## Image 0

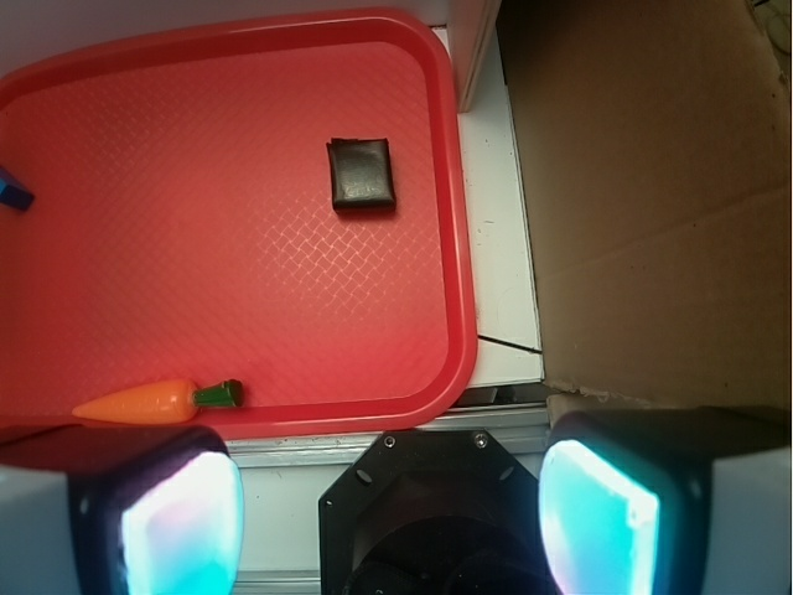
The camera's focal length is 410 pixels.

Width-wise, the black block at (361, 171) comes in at four centimetres.
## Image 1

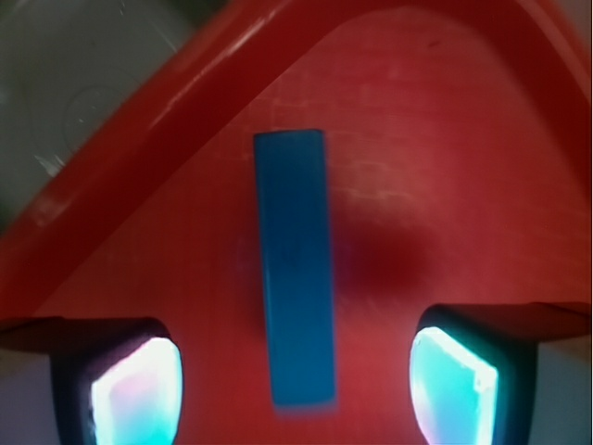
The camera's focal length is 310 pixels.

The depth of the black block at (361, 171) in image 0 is thirty centimetres.
